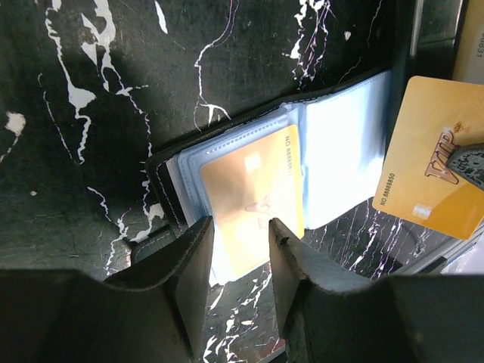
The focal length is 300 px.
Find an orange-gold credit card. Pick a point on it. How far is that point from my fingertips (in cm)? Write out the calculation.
Where the fingertips would meet: pixel (239, 222), depth: about 14.9 cm
Orange-gold credit card: pixel (441, 116), depth: about 14.3 cm
Ahead = object depth - fingertip depth = 14.3 - 14.9 = -0.6 cm
Right of the fingertips: about 9.9 cm
Down from the fingertips: about -5.2 cm
Total distance = sqrt(ahead^2 + right^2 + down^2) = sqrt((-0.6)^2 + 9.9^2 + (-5.2)^2) = 11.2 cm
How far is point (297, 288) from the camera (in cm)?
7.6
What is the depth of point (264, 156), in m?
0.14
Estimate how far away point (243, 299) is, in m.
0.22
